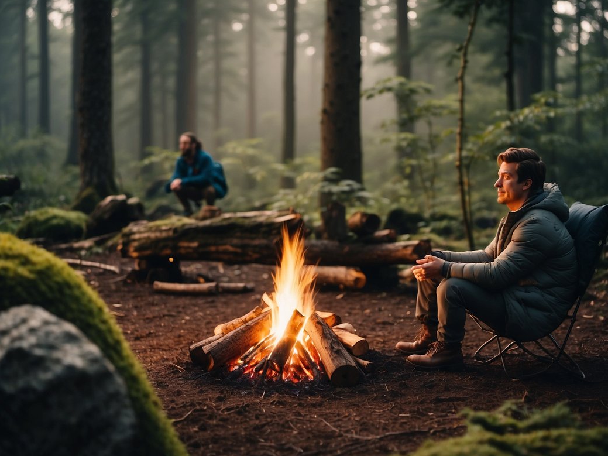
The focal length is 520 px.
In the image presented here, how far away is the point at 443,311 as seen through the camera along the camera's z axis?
4.23 m

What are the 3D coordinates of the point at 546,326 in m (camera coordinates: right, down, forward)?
(1.84, 0.75, 3.99)

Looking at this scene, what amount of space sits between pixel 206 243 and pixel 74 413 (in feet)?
18.1

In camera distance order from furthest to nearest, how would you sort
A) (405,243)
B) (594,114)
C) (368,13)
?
(368,13), (594,114), (405,243)

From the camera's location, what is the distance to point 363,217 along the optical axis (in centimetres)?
739

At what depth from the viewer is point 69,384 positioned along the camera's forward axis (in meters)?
1.97

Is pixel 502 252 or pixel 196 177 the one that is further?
pixel 196 177

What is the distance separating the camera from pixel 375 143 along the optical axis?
3066cm

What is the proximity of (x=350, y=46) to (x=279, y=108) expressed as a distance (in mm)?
44090

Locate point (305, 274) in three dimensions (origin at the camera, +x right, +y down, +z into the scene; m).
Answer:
(0.02, 0.55, 6.10)

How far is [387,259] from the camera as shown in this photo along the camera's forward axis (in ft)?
23.8

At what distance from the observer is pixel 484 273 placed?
4.03m

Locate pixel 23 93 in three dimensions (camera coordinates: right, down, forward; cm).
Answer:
(-2256, -1079, 4109)

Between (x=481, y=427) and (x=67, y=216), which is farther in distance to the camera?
(x=67, y=216)

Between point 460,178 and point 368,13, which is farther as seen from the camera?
point 368,13

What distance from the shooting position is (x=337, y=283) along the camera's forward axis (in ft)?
25.4

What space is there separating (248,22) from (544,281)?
3726 centimetres

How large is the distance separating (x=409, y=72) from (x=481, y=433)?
741 inches

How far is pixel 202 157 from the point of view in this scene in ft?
32.1

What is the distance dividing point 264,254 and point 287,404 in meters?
3.57

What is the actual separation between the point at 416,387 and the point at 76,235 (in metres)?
8.69

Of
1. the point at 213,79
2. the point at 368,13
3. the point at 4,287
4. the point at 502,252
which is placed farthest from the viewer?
the point at 368,13

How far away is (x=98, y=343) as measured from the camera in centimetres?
245
